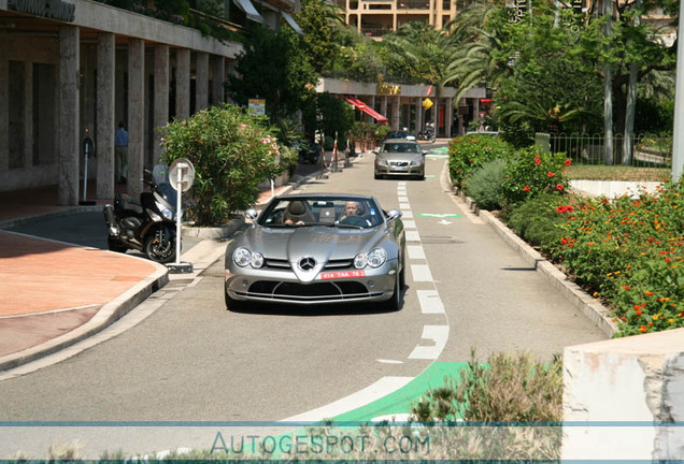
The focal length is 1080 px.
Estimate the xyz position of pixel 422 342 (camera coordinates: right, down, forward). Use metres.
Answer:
(0.79, 1.09, 10.73)

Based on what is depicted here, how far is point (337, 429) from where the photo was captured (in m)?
6.50

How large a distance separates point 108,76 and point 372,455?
937 inches

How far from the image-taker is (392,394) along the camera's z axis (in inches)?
330

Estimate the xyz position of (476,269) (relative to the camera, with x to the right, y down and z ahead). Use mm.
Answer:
(2153, 592, 17266)

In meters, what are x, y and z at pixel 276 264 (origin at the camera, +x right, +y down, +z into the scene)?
(-0.74, 0.37, 12.27)

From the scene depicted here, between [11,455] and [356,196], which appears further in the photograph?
[356,196]

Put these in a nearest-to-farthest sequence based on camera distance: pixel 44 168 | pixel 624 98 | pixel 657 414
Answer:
pixel 657 414 → pixel 44 168 → pixel 624 98

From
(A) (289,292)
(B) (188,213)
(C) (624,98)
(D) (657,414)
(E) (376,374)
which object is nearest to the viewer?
(D) (657,414)

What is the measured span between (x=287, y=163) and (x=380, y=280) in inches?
1056

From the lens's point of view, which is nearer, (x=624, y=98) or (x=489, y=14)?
(x=624, y=98)

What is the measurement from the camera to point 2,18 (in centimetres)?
2541

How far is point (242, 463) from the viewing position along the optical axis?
17.3ft

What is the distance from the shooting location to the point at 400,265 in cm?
1310

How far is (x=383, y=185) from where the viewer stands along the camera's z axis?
41.1 meters

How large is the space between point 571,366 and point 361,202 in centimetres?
887

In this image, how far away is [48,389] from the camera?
8508 millimetres

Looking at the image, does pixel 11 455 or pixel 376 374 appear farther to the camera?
pixel 376 374

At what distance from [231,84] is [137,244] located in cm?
2525

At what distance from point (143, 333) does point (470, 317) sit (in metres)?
3.73

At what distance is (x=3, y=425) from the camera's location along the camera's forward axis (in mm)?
7270

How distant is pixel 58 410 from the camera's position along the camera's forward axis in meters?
7.77

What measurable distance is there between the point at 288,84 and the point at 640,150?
13.5 metres
